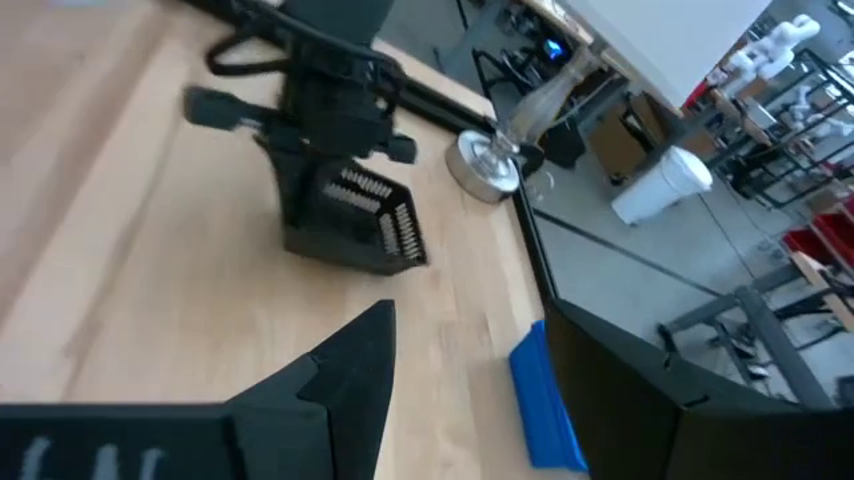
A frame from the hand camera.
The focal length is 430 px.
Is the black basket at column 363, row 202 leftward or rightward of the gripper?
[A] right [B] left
B
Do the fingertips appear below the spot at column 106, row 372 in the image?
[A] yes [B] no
B
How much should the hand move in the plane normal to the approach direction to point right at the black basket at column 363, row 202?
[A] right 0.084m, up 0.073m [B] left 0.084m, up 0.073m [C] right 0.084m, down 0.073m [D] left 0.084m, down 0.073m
D
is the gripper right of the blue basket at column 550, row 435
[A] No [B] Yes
A
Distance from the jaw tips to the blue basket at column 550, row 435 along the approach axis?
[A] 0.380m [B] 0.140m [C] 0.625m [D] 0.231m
D
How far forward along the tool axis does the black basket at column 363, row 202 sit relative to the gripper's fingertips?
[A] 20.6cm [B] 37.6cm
B
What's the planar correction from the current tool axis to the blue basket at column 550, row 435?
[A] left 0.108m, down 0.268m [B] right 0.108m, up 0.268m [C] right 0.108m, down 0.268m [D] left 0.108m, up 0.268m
C
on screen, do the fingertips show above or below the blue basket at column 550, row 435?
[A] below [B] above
B
